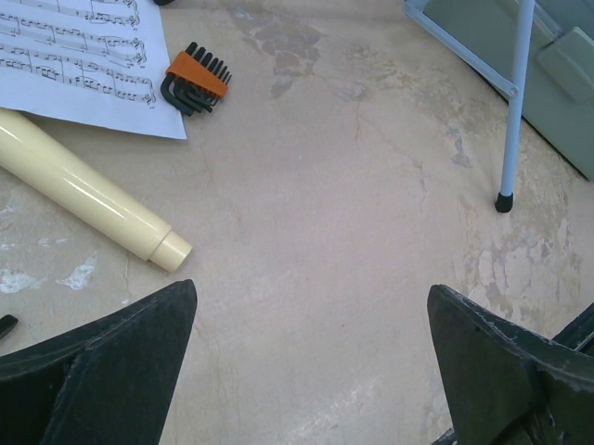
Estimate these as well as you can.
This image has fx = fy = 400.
So how far is pixel (564, 45) from pixel (127, 53) (centimeters)? Just the number. 47.8
From the camera, how far is pixel (352, 27) (centimeters)? Just the number. 48.0
How far back from the lens is pixel (580, 120) (centimeters)? Just the number. 51.7
How much distance separates the camera from pixel (585, 193) (centimeters)? Just the number. 58.7
What depth would a depth sensor at the camera report for pixel (140, 269) (centimeters)? Just the number. 30.7
Give me the range from the camera to pixel (564, 45). Report lengths in centimeters. Just the number. 45.0
